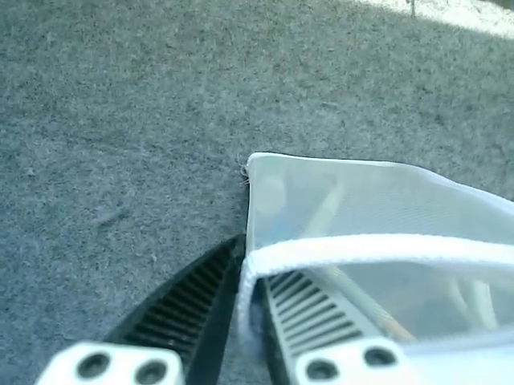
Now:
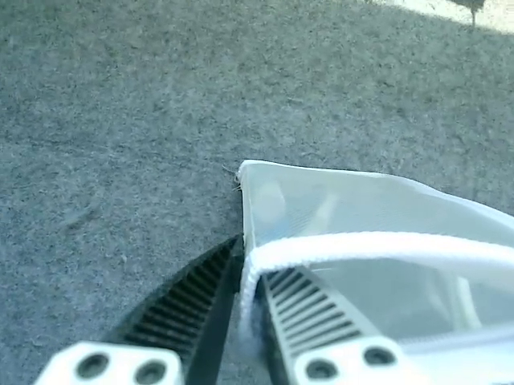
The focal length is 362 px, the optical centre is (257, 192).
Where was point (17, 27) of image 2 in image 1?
[54, 23]
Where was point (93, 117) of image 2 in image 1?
[127, 116]
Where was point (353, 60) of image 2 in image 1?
[392, 64]
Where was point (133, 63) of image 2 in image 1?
[168, 62]
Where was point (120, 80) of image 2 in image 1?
[154, 79]
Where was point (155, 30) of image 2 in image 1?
[191, 28]
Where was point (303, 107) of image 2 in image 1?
[337, 111]
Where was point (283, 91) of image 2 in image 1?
[317, 94]
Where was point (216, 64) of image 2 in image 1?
[251, 65]
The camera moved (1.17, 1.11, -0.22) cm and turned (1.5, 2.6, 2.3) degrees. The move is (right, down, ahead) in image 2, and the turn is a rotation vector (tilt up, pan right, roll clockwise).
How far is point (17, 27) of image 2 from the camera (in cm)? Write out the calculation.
In image 1: (54, 23)
Lens distortion: small
Corrected for the turn = (54, 23) rotated by (-1.5, -2.6, -2.3) degrees = (28, 39)
Parallax in y = 39 − 27 = 12 px
Pixels from centre = 39 − 192 = -153 px
Depth = (focal length × move down − pixels from centre × move ahead) ÷ parallax = (362 × 1.11 − (-153) × (-0.22)) ÷ 12 = (401.82 − 33.66) ÷ 12 = 368.16 ÷ 12 = 30.7 cm
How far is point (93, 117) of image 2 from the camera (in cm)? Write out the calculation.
In image 1: (127, 116)
Lens distortion: small
Corrected for the turn = (127, 116) rotated by (-1.5, -2.6, -2.3) degrees = (106, 130)
Parallax in x = 106 − 93 = 13 px
Pixels from centre = 106 − 257 = -151 px
Depth = (focal length × move right − pixels from centre × move ahead) ÷ parallax = (362 × 1.17 − (-151) × (-0.22)) ÷ 13 = (423.54 − 33.22) ÷ 13 = 390.32 ÷ 13 = 30.0 cm
